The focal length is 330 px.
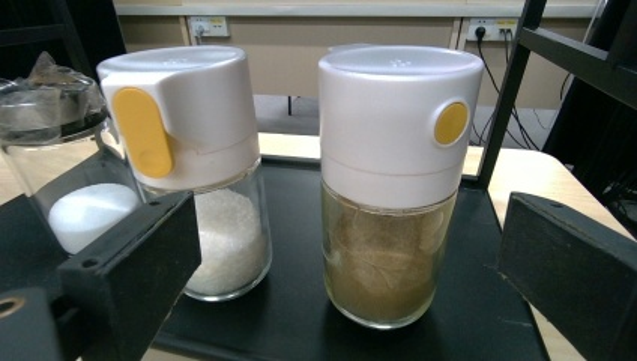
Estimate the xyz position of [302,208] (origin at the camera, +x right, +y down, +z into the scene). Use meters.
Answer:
(-0.012, 0.021, 0.261)

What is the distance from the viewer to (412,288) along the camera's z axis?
147 millimetres

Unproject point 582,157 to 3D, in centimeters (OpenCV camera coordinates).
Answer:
(89.8, -8.4, 109.6)

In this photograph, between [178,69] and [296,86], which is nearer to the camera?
[178,69]

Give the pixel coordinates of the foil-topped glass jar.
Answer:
[45, 119]

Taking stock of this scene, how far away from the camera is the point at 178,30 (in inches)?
58.69

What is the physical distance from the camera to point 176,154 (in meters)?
0.123

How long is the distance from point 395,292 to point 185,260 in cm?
10.2

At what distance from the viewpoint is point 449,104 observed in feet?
0.336

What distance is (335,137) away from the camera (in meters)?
0.119

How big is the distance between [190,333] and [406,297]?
0.371 ft

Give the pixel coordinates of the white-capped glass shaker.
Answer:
(386,226)

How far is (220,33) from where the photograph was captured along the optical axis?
146.6 centimetres

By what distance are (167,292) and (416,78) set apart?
8.8 cm

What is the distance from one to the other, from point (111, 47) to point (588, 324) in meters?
1.422

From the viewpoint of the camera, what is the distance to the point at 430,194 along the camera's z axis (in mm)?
120

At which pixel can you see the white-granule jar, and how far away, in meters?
(196, 173), 0.133 meters

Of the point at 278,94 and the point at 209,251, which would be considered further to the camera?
the point at 278,94

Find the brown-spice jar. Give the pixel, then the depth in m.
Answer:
(391, 187), 0.117 m

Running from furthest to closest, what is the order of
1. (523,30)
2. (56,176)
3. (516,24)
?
(516,24) > (523,30) > (56,176)

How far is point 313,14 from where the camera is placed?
4.409ft

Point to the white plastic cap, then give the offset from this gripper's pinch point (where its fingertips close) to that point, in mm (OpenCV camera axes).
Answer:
(397, 119), offset (17, -28, -8)
